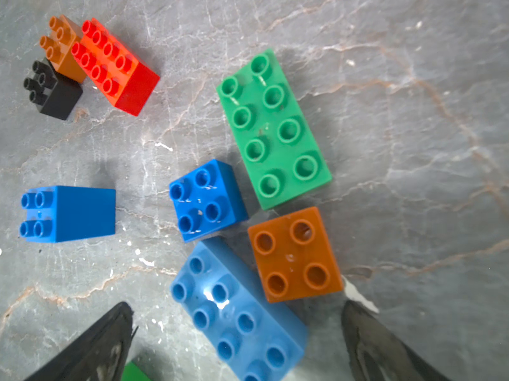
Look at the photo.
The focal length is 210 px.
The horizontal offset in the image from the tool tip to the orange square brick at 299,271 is 2.5 cm to the right.
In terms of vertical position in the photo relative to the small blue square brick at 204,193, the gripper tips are further down.
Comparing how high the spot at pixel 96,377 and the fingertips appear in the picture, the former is lower.
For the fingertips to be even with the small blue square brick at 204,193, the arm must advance 3.5 cm.
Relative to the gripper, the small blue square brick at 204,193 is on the left.
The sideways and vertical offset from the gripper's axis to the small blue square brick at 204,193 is 1.8 cm to the left and 3.7 cm up.
